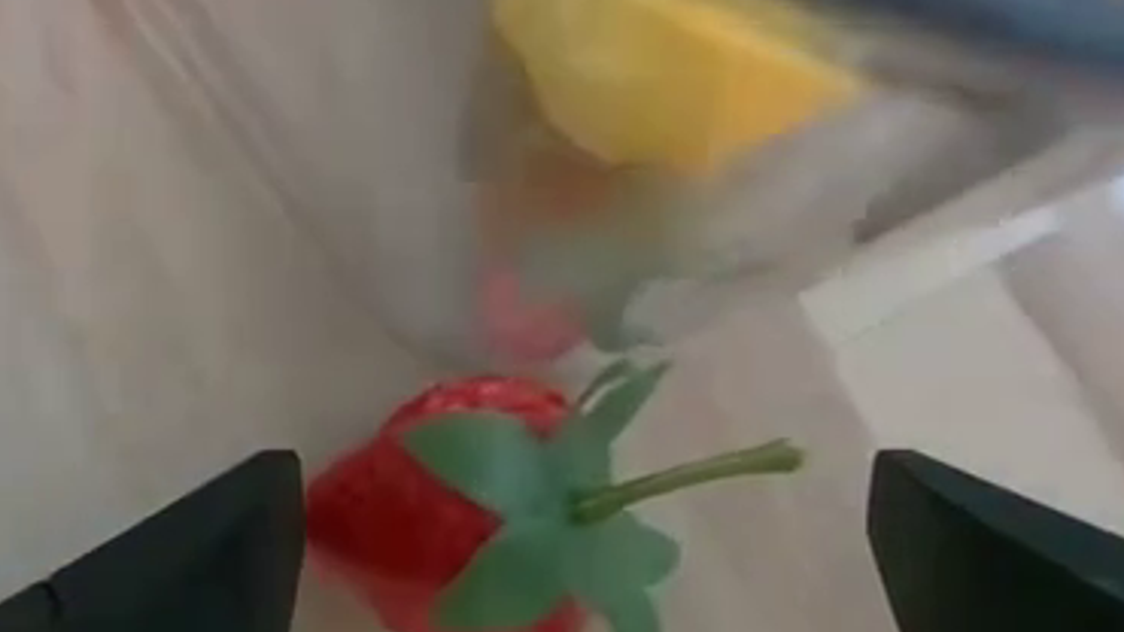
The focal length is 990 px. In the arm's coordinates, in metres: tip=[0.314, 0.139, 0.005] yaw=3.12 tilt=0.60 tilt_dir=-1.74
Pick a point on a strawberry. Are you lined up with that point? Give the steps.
Strawberry: pixel (460, 530)
Where the gripper would land, going straight down: (618, 496)
Error right in the picture ≈ -0.018 m
Error up in the picture ≈ -0.004 m
Picture right, in the arm's axes = (cos(yaw), sin(yaw)) = (cos(3.12), sin(3.12)) = (-1.000, 0.022)
Picture up, in the arm's axes = (-sin(yaw), cos(yaw)) = (-0.022, -1.000)
Move = error right × picture right + error up × picture up = -0.018 × (-1.000, 0.022) + (-0.004) × (-0.022, -1.000) = (0.018, 0.004) m
New position = tip + move = (0.314, 0.139) + (0.018, 0.004) = (0.332, 0.143) m
Distance to move = √(0.018² + 0.004²) = 0.018 m
Lined up (within 0.02 m)? 0.018 < 0.02, so yes
